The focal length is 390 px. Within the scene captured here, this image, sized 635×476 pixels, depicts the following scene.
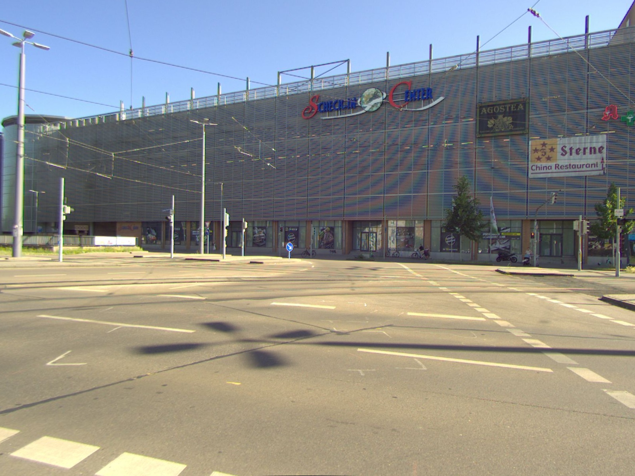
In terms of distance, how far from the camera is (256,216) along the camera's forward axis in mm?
57282

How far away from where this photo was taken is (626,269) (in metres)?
22.7

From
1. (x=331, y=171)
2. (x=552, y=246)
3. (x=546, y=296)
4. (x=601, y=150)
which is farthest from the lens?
(x=331, y=171)

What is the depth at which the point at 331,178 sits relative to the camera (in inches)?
2097

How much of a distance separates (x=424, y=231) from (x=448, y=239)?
9.55 ft

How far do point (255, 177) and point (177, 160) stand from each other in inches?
615

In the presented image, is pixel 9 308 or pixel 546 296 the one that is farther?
pixel 546 296

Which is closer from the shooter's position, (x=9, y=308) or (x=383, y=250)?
(x=9, y=308)

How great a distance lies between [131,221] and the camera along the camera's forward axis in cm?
6771

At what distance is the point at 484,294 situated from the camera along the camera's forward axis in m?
10.6

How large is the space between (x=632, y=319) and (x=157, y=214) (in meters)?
66.5

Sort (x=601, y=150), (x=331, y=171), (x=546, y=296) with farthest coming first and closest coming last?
1. (x=331, y=171)
2. (x=601, y=150)
3. (x=546, y=296)

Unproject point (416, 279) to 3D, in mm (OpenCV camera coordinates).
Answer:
(3759, 1489, 14836)

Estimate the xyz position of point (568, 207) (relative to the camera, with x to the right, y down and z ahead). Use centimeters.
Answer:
(2676, -313, 4228)

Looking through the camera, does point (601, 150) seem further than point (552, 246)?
No

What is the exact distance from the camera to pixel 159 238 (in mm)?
65018

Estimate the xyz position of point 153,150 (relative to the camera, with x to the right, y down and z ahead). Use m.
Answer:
(-27.41, -14.07, 64.98)

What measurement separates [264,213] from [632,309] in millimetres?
50778

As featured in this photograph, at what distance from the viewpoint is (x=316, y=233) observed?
54.0 meters

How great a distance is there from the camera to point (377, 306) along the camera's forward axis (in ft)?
27.5

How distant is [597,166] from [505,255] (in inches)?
494

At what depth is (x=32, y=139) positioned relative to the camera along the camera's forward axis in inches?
3081

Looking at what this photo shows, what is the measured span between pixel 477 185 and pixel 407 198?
8.12m
